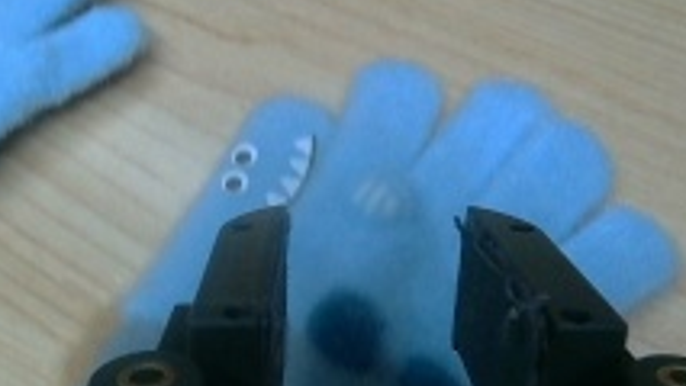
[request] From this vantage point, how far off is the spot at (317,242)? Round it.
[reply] 14 cm
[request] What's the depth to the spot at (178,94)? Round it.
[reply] 16 cm
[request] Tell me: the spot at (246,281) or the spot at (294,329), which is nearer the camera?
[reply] the spot at (246,281)
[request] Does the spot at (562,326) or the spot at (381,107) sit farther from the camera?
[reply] the spot at (381,107)
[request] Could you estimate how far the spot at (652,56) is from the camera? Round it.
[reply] 17 cm
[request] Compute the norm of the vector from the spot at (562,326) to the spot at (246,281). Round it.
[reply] 3 cm
